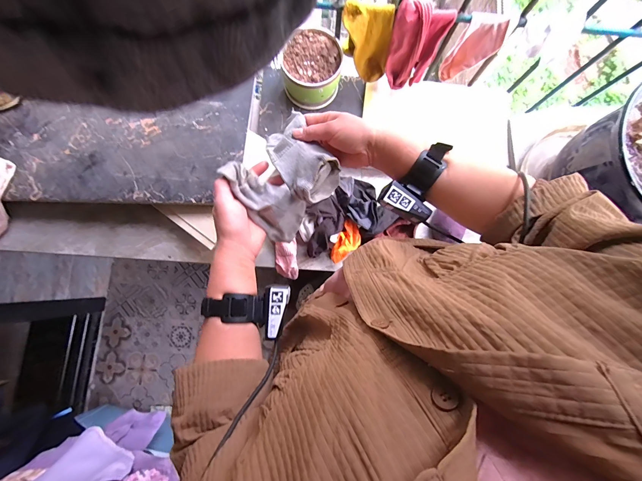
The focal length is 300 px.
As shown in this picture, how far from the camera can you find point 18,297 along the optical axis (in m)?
0.954

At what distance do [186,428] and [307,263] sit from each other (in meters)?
0.411

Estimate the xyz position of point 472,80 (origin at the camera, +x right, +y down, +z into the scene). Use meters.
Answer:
(0.353, -0.372, 0.689)

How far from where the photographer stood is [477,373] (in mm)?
159

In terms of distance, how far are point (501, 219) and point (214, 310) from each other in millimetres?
353

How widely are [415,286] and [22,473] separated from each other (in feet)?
3.023

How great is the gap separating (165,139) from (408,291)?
0.641 m

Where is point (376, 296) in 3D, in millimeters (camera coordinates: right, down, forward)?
(53, 53, 282)

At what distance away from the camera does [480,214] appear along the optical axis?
0.364 meters

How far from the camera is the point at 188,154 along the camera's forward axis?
0.642 metres

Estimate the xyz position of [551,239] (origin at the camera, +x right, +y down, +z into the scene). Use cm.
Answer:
(22.4, -0.1, 28.7)

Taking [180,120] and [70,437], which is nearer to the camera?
[180,120]

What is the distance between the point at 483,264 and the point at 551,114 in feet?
2.415

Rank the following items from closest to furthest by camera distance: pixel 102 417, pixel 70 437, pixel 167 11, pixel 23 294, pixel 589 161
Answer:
1. pixel 589 161
2. pixel 167 11
3. pixel 70 437
4. pixel 23 294
5. pixel 102 417

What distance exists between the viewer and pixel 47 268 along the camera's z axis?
40.64 inches

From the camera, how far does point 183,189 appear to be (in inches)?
24.19

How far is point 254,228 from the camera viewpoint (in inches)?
16.39

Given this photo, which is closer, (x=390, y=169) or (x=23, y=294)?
(x=390, y=169)

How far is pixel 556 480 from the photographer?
0.468 feet

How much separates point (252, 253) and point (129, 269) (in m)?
1.262

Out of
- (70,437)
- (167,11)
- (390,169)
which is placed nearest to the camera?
(390,169)

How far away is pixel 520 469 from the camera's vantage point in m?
0.152
